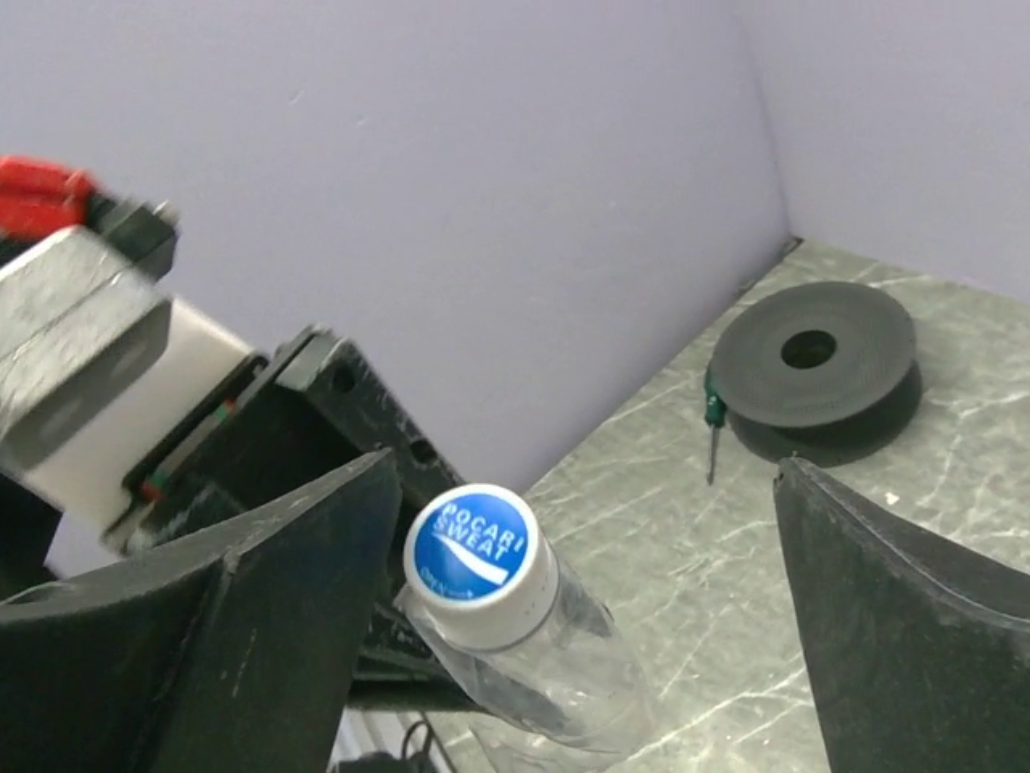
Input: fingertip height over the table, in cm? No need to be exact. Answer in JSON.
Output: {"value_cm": 45}
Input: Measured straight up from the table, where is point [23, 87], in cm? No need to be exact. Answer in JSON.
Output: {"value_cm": 54}
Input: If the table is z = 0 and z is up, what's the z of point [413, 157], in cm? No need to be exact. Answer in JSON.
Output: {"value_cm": 36}
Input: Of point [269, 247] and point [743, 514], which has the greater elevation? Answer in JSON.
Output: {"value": "point [269, 247]"}
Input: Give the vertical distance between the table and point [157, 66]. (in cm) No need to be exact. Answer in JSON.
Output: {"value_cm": 51}
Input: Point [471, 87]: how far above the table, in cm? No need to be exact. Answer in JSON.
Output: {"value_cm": 38}
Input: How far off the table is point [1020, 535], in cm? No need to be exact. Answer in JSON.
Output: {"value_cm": 0}
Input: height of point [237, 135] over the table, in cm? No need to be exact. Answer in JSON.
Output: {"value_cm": 45}
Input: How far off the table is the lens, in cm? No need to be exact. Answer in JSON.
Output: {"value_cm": 56}
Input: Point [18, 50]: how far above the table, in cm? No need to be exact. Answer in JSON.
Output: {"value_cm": 56}
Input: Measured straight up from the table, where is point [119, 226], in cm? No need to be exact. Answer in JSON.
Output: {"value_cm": 53}
